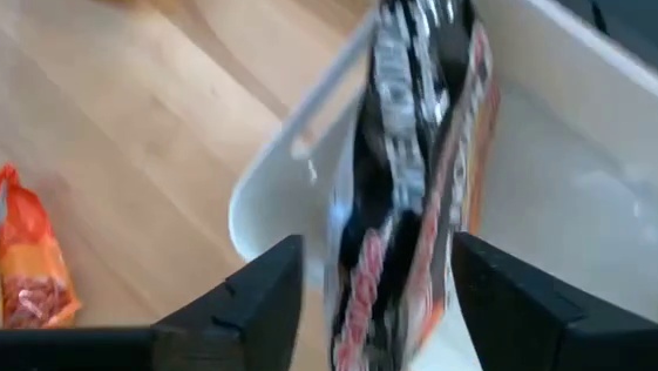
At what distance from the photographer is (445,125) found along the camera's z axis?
0.112 metres

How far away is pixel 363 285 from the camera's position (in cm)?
10.5

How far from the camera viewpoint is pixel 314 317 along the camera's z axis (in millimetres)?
225

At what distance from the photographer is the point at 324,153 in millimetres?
219

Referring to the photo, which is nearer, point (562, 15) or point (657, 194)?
point (562, 15)

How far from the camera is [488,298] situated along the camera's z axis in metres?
0.081

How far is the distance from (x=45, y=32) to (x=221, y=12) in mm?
140

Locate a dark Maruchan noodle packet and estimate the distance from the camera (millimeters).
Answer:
[414, 171], 107 millimeters

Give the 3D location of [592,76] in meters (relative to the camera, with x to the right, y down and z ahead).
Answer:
(0.093, -0.038, 0.130)

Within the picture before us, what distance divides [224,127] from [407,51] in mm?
157

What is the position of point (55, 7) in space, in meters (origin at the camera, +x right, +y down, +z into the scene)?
(-0.193, -0.126, 0.274)

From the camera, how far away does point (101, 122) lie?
265 mm

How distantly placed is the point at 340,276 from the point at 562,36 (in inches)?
4.22

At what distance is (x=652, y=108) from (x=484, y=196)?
0.086 meters

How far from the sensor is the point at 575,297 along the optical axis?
0.066 meters

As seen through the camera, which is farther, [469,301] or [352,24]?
[352,24]

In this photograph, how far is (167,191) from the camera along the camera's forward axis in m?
0.252

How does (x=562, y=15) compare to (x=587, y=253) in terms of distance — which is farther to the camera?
(x=587, y=253)
